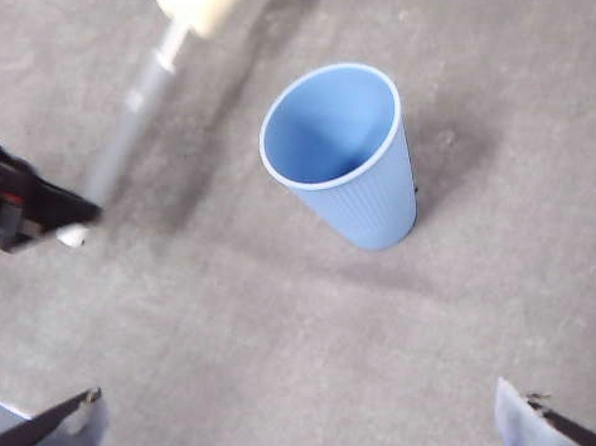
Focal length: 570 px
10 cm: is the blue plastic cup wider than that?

No

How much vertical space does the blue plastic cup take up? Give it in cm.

~10.8 cm

